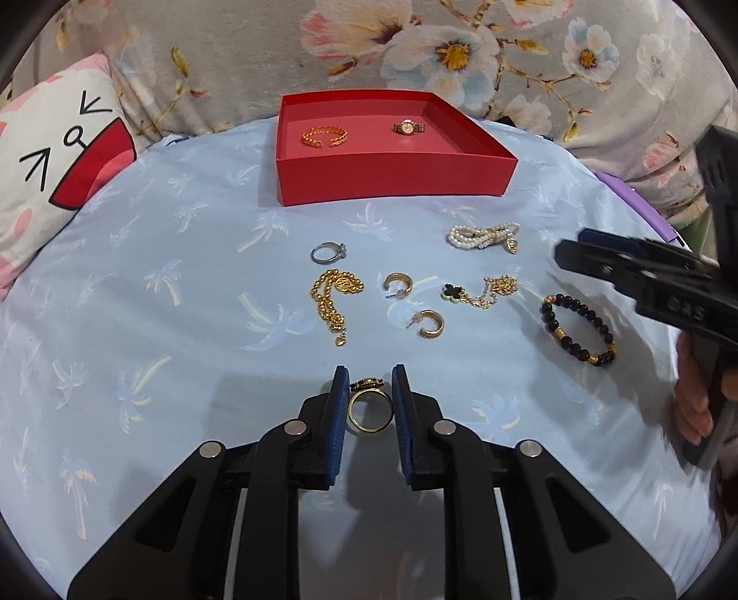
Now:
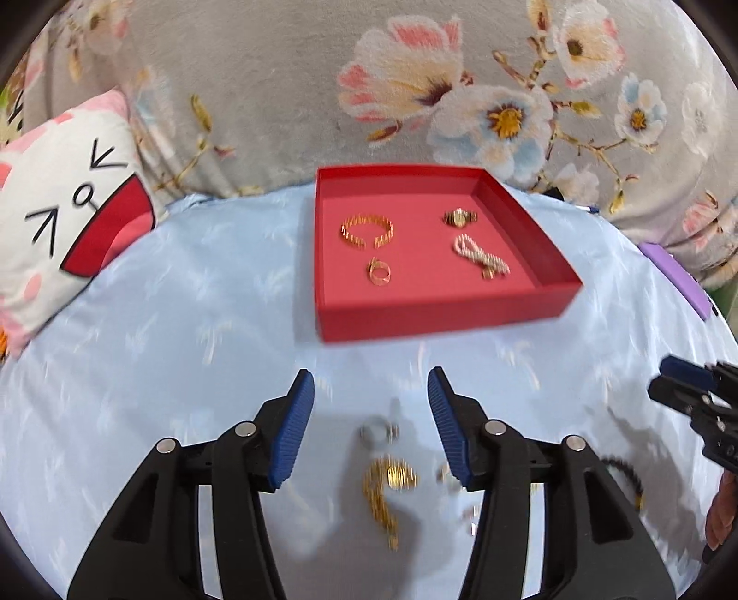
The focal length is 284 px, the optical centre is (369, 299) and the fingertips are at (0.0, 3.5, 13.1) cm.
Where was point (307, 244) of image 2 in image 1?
[273, 150]
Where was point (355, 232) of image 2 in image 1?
[314, 138]
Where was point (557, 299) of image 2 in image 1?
[493, 171]
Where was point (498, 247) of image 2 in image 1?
[442, 147]
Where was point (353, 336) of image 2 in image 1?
[309, 199]
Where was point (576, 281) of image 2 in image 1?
[511, 159]
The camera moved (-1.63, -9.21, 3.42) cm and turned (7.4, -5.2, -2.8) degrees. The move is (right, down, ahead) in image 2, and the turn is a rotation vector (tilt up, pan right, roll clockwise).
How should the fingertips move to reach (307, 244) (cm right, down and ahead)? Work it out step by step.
Match in image 1: (273, 150)
Lens distortion: too large to triangulate
Depth by eye: about 31.6 cm
Right of the camera: about -7.0 cm
Down from the camera: about -6.3 cm
Offset = (right, down, depth) - fingertips = (-7.0, -6.3, 31.6) - (0.0, 3.5, 13.1) = (-7.0, -9.8, 18.5) cm
Is that point where the fingertips would close? no
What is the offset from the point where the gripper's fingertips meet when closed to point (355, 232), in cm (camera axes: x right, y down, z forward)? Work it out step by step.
Match in image 1: (314, 138)
Lens distortion: too large to triangulate
Depth by eye: about 32.3 cm
Right of the camera = (x - centre x) * depth / focal length = (355 - 369) * 32.3 / 284 = -1.6 cm
Down from the camera = (y - centre y) * depth / focal length = (232 - 299) * 32.3 / 284 = -7.6 cm
Offset = (right, down, depth) - fingertips = (-1.6, -7.6, 32.3) - (0.0, 3.5, 13.1) = (-1.6, -11.1, 19.2) cm
Is that point where the fingertips would close? no
